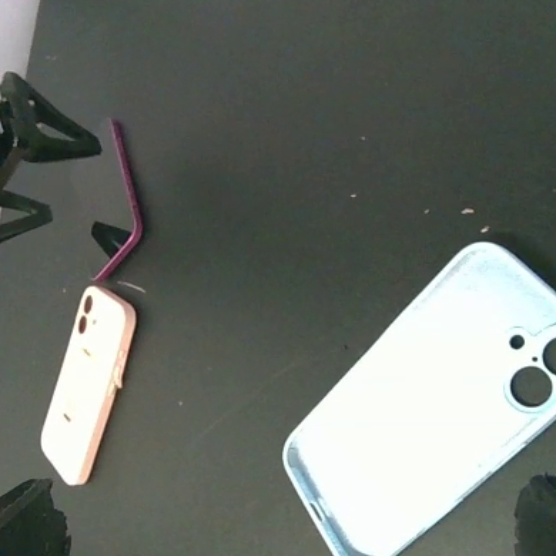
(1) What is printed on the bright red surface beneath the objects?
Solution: The surface is dark grey, not red, and has no visible print.
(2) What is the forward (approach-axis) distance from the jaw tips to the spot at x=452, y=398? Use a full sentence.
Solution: The remaining forward travel before the fingers are even with the spot at x=452, y=398 is 5.2 inches.
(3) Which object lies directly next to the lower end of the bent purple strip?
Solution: The small pink phone-shaped item
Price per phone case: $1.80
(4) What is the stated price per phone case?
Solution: $1.80
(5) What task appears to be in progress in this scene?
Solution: A robot or hand-held gripper appears to be handling phone cases on a dark surface.
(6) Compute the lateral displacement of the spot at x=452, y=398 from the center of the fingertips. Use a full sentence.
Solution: The left/right gap between the gripper fingers and the spot at x=452, y=398 measures 2.8 inches to the right.
